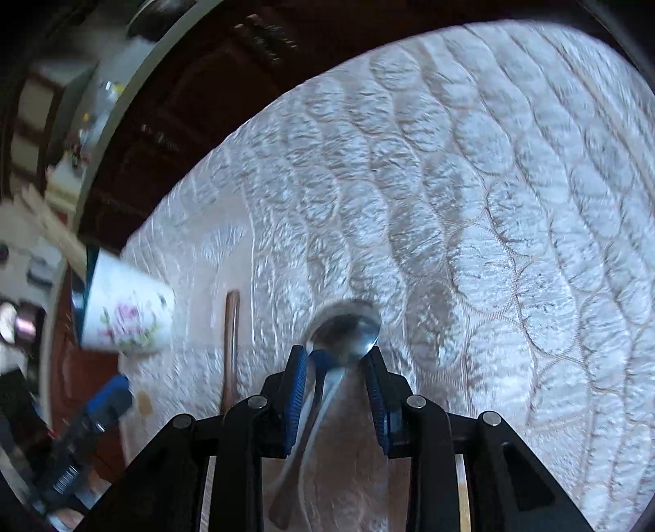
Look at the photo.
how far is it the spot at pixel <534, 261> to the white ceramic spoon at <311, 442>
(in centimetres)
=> about 15.3 cm
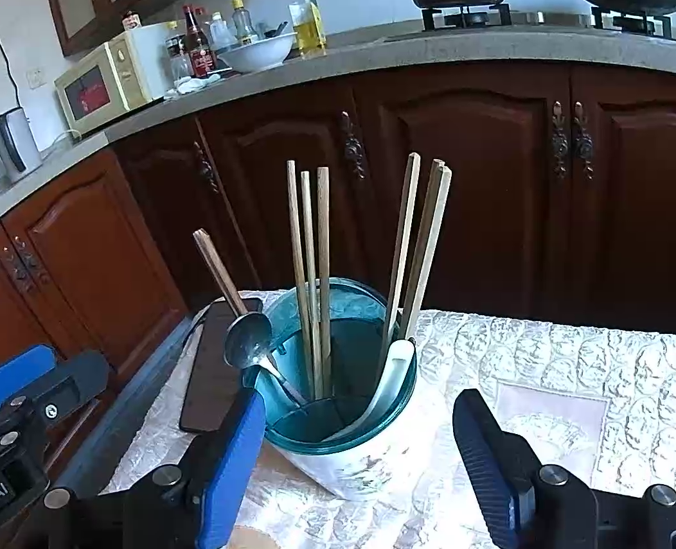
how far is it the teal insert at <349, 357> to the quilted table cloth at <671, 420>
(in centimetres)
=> about 28.1 cm
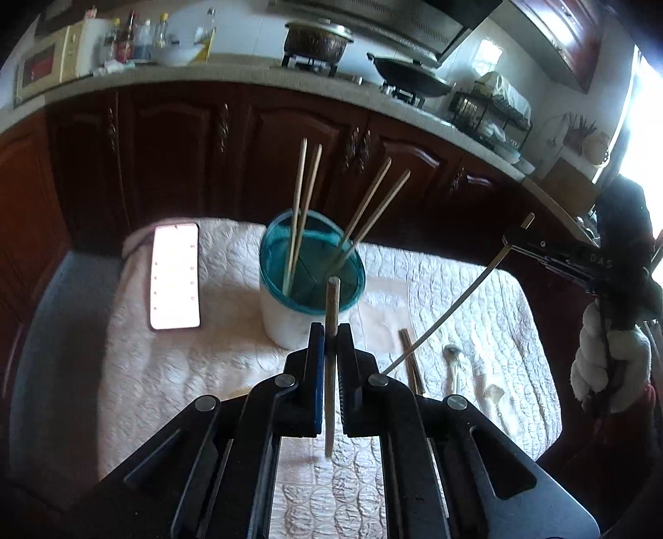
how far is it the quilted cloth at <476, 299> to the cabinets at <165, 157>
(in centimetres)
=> about 94.6 cm
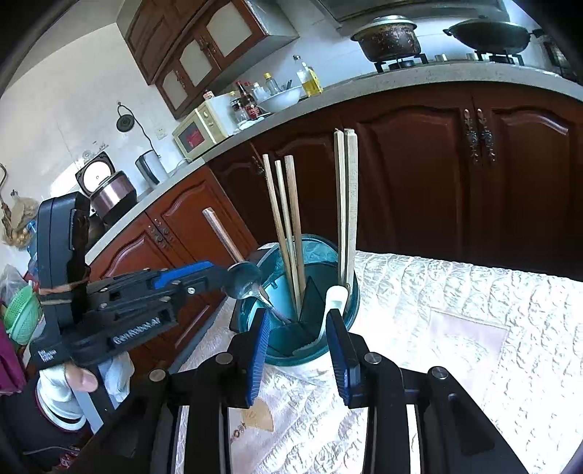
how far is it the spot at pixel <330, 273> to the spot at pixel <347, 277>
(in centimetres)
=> about 5.8 cm
